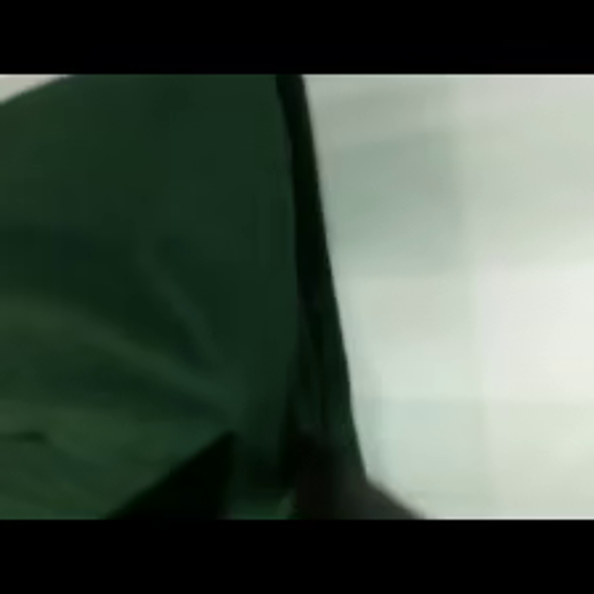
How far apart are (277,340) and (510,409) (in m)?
0.077

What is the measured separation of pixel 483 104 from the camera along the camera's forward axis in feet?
0.530

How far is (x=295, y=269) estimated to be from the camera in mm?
195

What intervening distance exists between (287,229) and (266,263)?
0.53 inches

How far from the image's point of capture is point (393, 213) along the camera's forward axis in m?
0.183

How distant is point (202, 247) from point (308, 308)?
0.134 ft

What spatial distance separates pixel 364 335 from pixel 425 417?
0.035 m

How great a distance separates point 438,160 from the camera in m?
0.172

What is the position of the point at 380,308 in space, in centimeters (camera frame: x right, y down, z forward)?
(4.0, -0.7, 19.8)

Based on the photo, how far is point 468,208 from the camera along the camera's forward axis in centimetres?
17.3

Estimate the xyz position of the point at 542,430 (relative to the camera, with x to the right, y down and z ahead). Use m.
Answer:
(0.088, 0.031, 0.188)

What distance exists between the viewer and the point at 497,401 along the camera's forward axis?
19.2 centimetres

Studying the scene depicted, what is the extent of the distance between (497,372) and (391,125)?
0.081 m

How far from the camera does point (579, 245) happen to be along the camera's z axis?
0.539 ft

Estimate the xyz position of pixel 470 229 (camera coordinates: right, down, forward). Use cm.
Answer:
(6.1, -2.9, 17.5)

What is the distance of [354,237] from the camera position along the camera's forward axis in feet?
0.631

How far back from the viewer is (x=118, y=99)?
0.631ft
